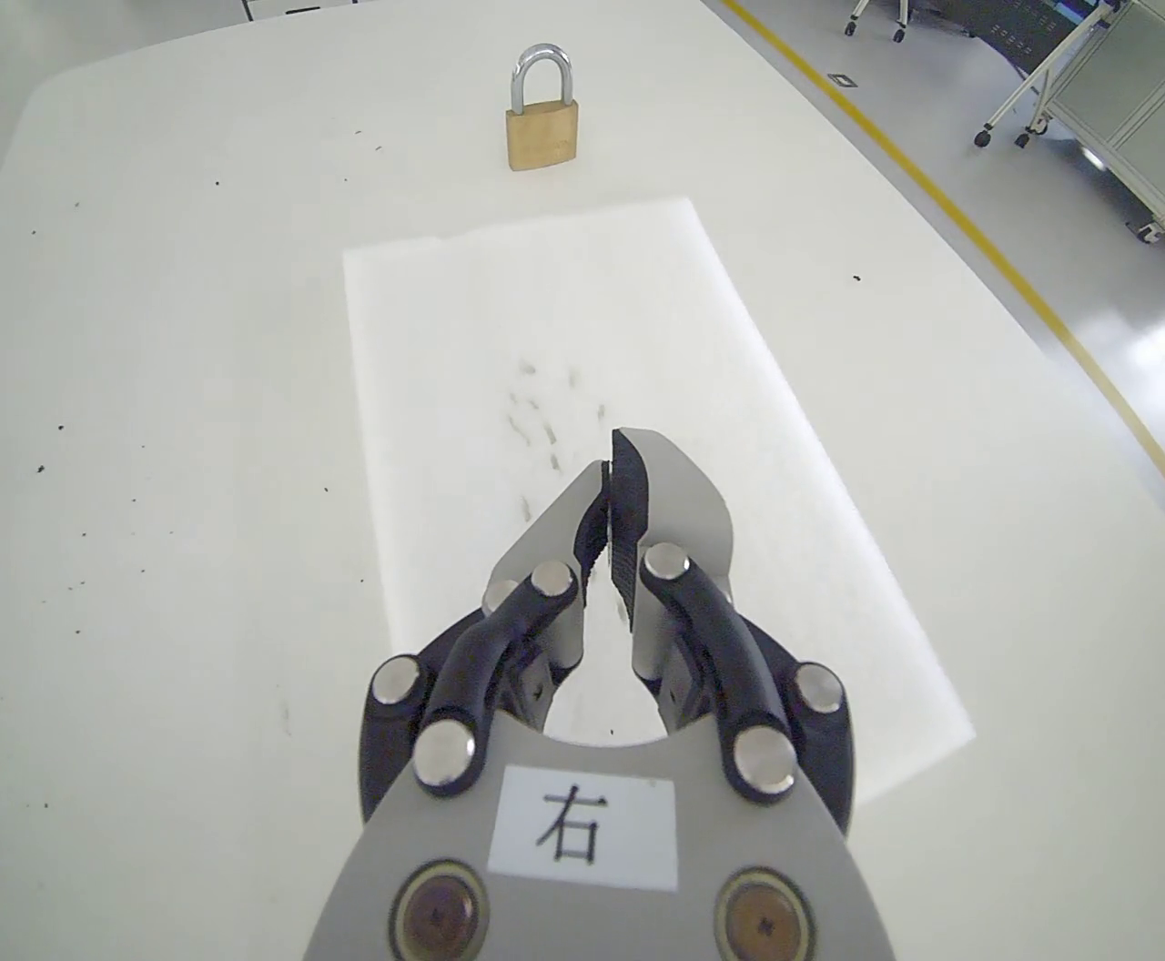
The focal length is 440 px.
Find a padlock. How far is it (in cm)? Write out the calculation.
Location: (541, 122)
Edge pixels: (510, 107), (578, 107)
Size in the image = 578 − 510 = 68 px
Physical size ≈ 4.1 cm
Distance = focal length × physical size ÷ size in the image = 440 × 4.1 ÷ 68 = 26.5 cm
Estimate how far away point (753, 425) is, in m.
0.20
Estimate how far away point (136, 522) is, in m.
0.16
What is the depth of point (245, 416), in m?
0.19
